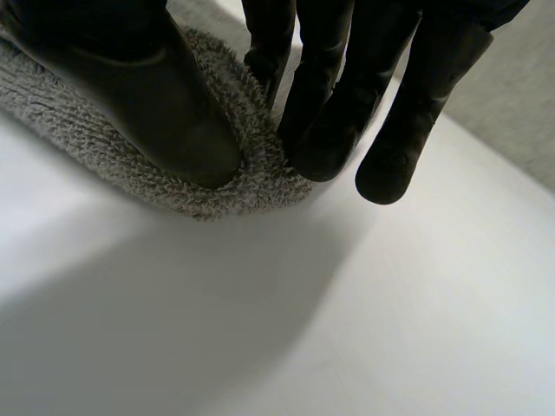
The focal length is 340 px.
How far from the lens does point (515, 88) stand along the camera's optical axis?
50.3 centimetres

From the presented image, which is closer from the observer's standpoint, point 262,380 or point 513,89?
point 262,380

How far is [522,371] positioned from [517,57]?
0.43 metres

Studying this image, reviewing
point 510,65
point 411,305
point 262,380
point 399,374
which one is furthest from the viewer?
point 510,65

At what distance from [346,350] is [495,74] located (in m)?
0.49

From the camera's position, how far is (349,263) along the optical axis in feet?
0.93

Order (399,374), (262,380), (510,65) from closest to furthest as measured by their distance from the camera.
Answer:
(262,380), (399,374), (510,65)

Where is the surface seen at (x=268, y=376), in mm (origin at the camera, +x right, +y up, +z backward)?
(-4, -106, -210)

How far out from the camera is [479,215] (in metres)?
0.40

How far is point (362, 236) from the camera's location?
1.002ft

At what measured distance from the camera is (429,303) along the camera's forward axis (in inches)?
11.48

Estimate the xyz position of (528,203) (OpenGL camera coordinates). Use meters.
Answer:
(0.352, 0.003, -0.469)

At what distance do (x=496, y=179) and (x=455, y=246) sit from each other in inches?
7.82

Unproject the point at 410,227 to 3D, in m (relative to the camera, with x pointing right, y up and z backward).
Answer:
(0.135, -0.022, -0.338)

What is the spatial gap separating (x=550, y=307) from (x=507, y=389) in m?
0.13

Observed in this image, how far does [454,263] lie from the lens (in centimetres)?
33.4

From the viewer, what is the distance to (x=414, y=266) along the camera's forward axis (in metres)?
0.31

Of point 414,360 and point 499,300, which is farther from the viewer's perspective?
point 499,300

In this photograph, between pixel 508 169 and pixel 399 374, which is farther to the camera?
pixel 508 169

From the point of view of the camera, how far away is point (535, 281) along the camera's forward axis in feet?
1.18

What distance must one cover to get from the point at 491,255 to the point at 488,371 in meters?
0.14

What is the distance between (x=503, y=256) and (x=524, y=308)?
61mm

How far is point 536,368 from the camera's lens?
0.29m
